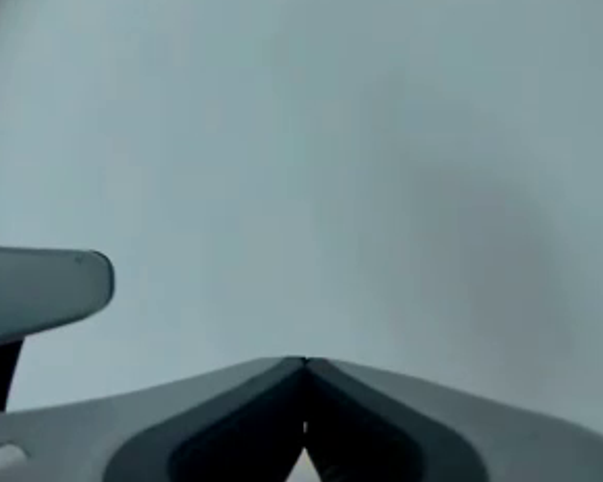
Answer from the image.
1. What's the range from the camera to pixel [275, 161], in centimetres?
42
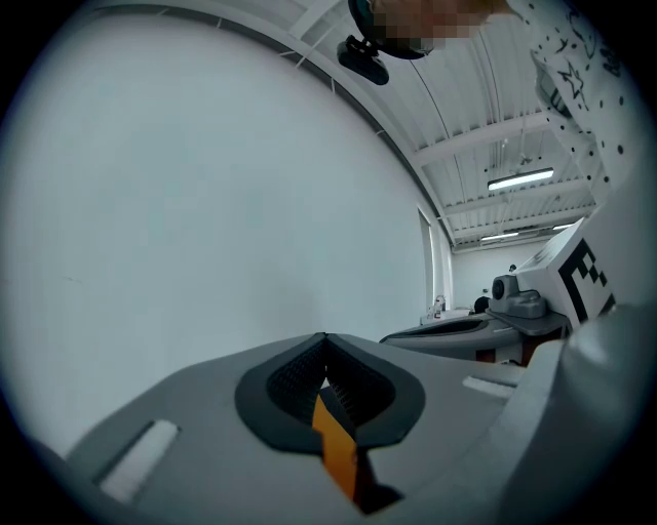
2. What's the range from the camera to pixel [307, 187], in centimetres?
61
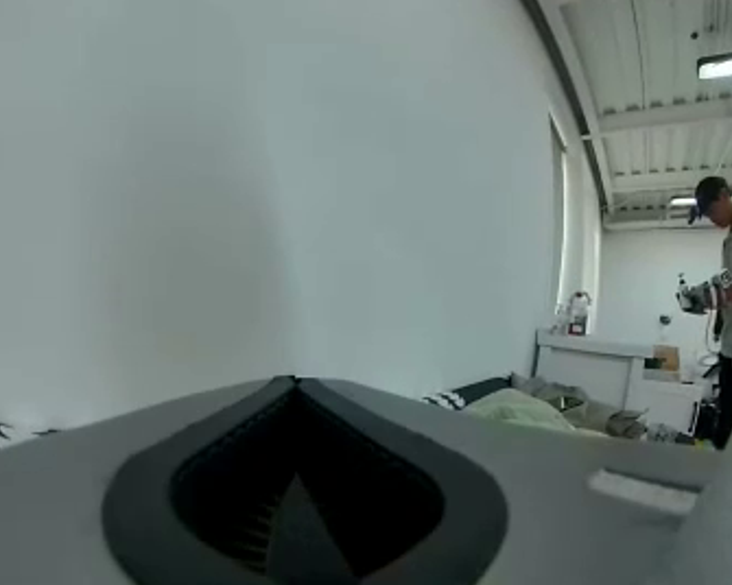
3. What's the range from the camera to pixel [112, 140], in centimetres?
25
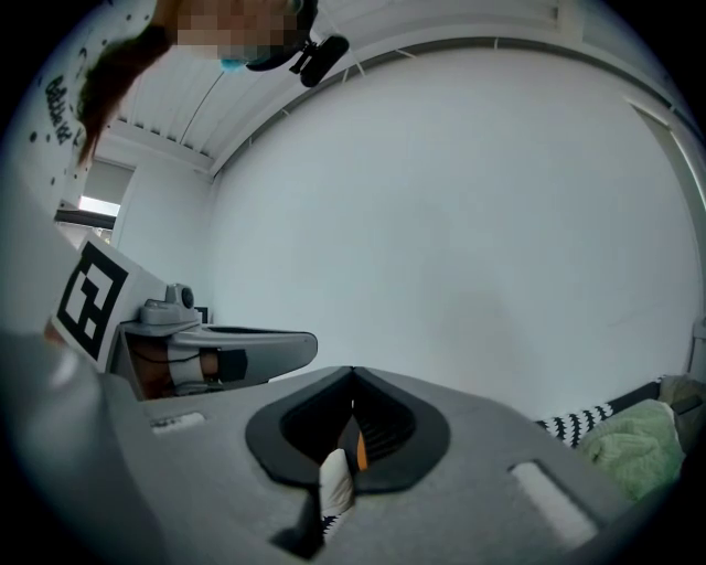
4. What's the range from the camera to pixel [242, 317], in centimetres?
90
